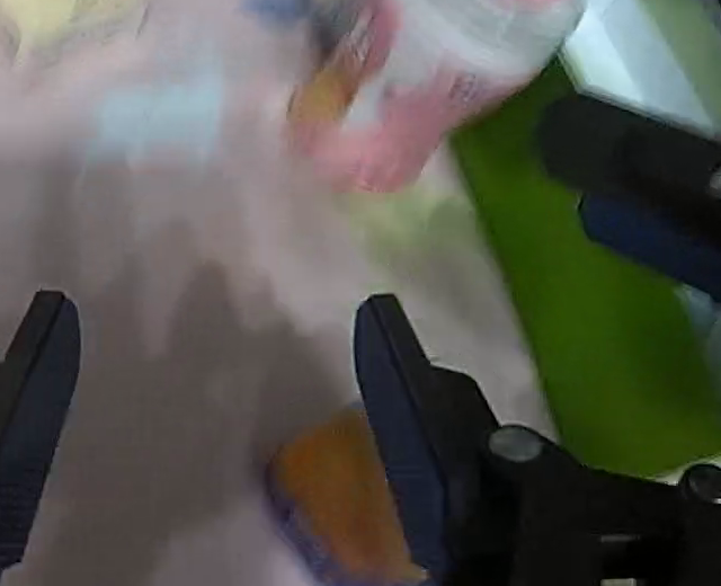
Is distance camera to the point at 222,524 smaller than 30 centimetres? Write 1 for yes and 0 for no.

1

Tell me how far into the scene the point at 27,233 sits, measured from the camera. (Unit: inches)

7.4 inches

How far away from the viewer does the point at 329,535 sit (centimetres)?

17.4 centimetres

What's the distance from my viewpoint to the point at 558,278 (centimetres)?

25.3 centimetres

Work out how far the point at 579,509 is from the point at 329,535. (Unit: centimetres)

11.0 centimetres

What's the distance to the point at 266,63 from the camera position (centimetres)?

26.3 centimetres

